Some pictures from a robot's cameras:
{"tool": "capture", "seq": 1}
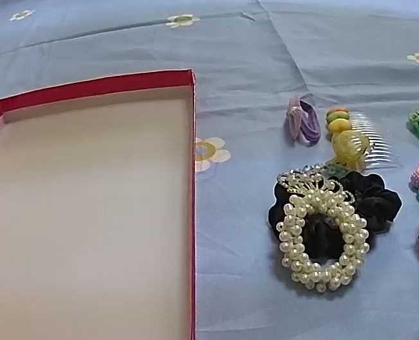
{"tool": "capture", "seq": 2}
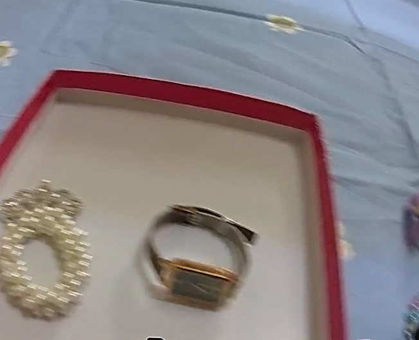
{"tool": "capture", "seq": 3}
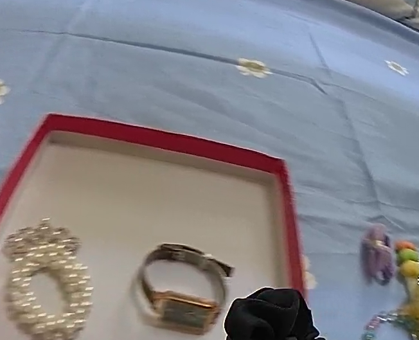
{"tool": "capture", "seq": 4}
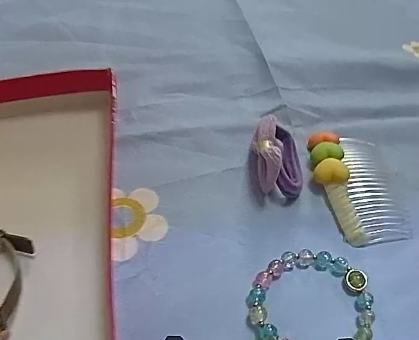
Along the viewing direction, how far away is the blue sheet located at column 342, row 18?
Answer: About 37.1 centimetres
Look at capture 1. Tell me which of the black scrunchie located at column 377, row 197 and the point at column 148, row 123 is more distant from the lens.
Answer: The point at column 148, row 123
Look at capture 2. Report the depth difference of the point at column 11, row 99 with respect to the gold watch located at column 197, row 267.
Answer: About 10.8 centimetres
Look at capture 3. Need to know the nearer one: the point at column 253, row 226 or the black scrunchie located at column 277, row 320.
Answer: The black scrunchie located at column 277, row 320
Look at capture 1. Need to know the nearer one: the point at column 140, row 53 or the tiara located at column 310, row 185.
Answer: The tiara located at column 310, row 185
